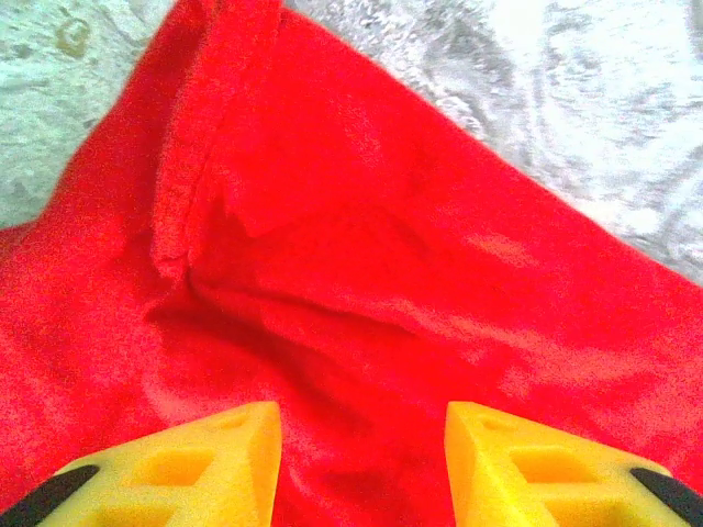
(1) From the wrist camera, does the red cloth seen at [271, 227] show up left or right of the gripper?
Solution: left
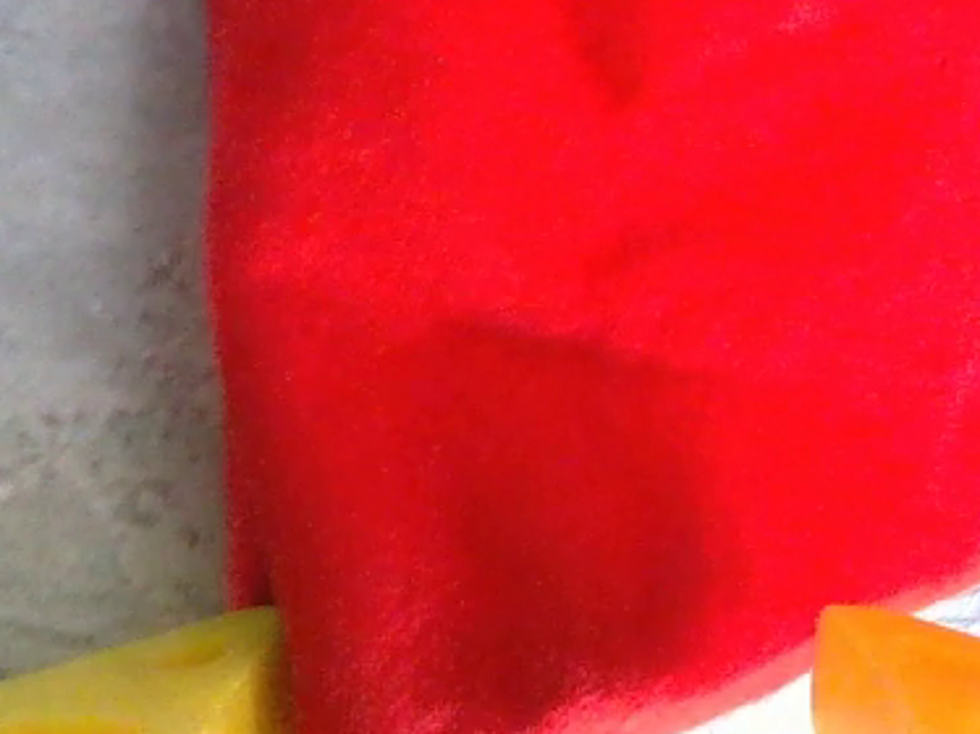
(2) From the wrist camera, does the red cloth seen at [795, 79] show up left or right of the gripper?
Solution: right
